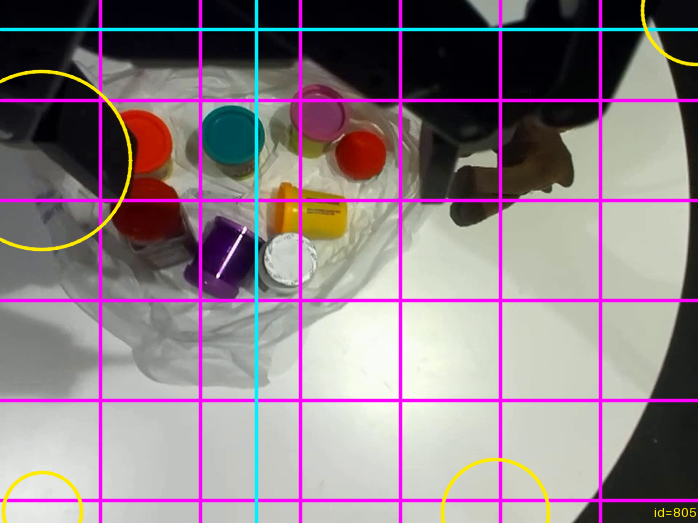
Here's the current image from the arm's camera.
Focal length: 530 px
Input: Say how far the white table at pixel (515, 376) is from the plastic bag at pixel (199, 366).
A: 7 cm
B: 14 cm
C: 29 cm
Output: C
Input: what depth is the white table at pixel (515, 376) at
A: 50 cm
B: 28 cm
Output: A
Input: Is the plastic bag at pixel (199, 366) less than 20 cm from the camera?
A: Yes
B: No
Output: B
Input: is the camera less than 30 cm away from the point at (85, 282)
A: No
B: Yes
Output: A
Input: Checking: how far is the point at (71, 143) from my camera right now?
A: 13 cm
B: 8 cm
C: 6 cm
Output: A
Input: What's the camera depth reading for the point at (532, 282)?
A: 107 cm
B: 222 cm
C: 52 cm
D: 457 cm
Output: C
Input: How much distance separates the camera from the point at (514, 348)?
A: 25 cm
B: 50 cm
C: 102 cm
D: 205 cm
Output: B
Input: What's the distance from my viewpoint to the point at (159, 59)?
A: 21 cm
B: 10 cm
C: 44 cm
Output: B
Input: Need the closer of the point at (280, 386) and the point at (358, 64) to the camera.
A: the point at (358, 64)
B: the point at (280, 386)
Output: A
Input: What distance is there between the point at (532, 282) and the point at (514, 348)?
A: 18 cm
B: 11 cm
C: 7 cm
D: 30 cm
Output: C
